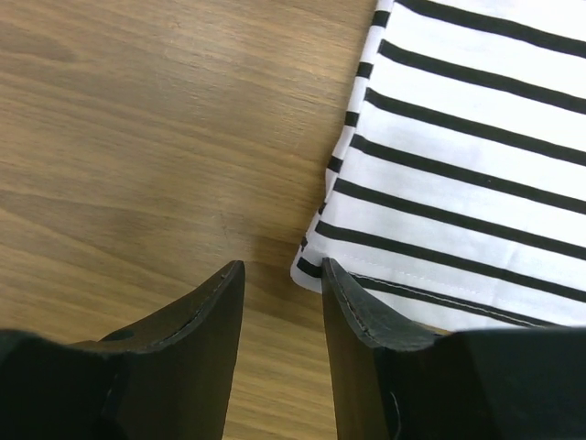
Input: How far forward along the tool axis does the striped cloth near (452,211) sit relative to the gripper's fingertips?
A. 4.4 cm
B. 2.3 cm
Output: B
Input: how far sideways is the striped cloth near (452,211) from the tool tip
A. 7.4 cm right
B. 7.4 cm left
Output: A
